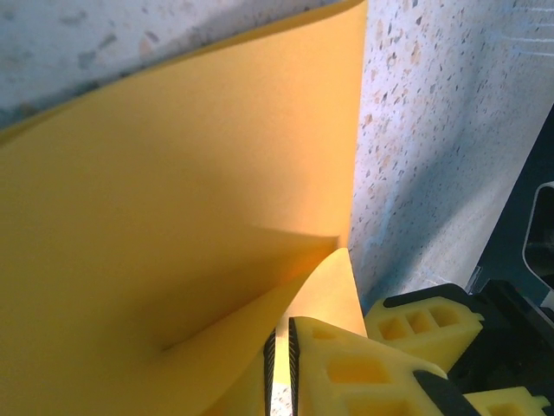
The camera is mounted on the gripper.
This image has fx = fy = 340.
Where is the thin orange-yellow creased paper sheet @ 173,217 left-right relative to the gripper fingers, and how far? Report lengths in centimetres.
1.8 centimetres left

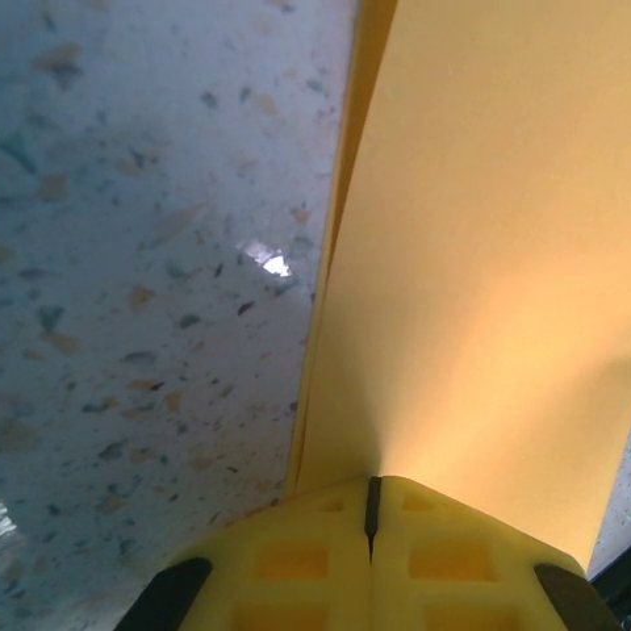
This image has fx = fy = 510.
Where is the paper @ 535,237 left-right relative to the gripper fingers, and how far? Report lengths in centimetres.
2.6 centimetres right

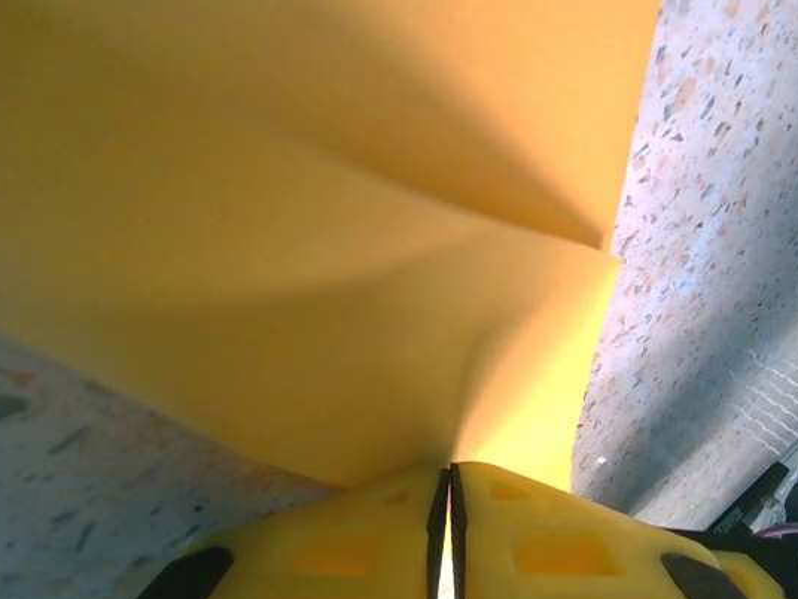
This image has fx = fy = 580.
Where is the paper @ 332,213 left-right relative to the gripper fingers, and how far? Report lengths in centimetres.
1.0 centimetres left

